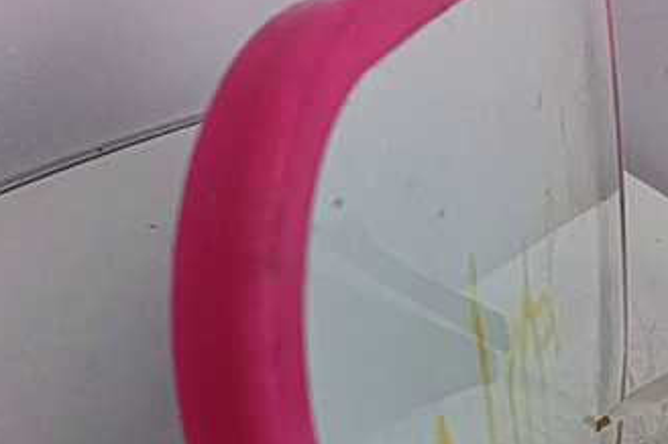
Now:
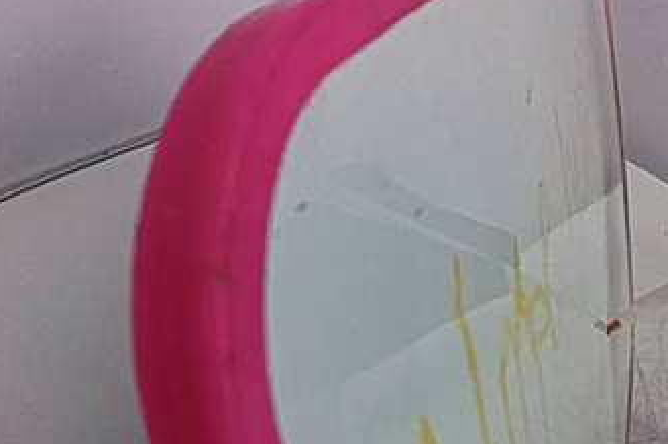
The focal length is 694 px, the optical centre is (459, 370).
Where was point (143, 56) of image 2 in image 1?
[140, 52]
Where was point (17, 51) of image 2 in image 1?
[15, 45]
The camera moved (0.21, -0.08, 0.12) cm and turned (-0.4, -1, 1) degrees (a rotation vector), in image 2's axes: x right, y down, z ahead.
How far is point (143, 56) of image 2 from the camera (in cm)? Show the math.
Match in image 1: (140, 52)
Lens distortion: too large to triangulate
Estimated depth ≈ 48.2 cm
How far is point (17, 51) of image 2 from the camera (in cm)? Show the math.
Match in image 1: (15, 45)
Lens distortion: too large to triangulate
Estimated depth ≈ 38.5 cm
